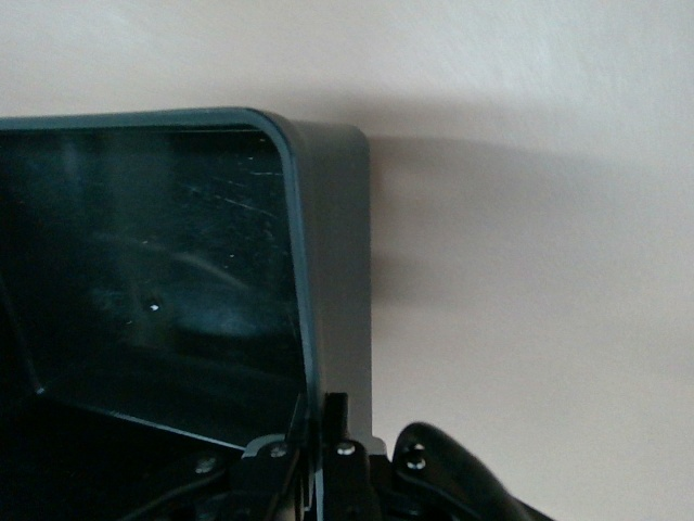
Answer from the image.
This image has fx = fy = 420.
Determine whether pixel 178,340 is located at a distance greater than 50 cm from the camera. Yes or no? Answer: no
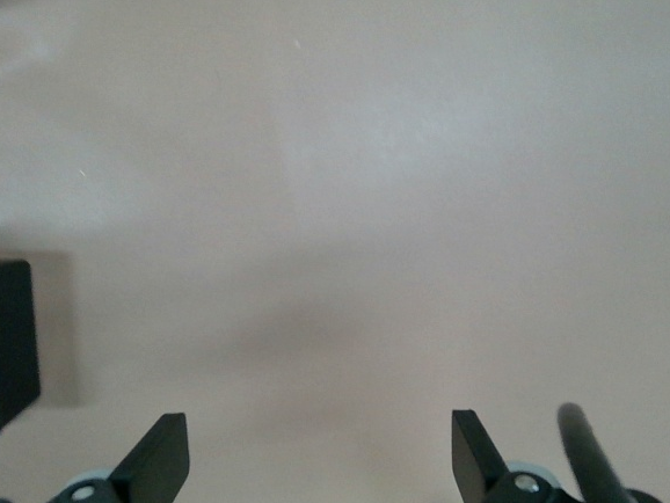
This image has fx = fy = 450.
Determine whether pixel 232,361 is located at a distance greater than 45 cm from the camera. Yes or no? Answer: yes
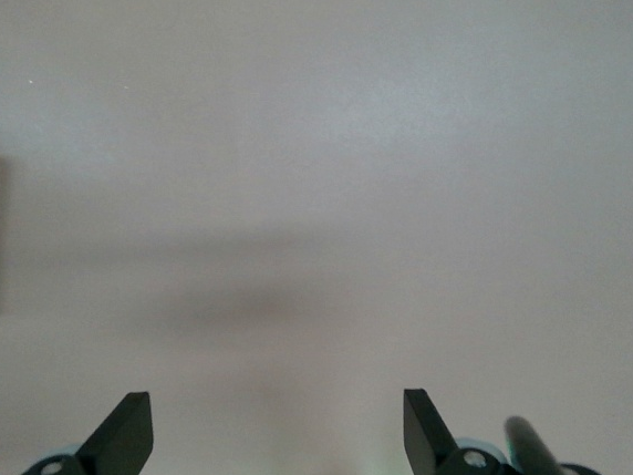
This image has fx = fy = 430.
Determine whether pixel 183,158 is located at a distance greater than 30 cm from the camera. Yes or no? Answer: yes
